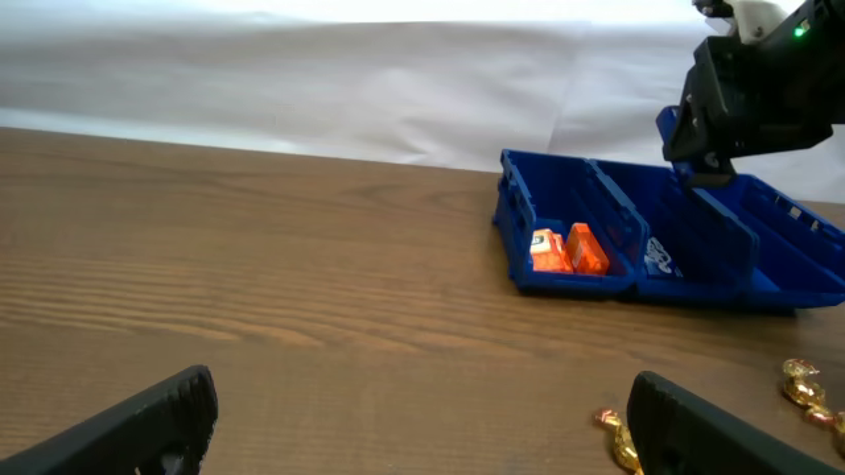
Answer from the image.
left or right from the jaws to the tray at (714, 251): right
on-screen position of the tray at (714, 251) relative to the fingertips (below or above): above
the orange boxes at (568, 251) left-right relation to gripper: right
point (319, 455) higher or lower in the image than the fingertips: lower
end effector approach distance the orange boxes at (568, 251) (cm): 31
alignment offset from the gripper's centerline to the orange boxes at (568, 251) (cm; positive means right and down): (13, 13)
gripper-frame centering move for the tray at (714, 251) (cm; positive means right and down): (26, 11)
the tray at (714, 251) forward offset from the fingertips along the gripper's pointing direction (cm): 30
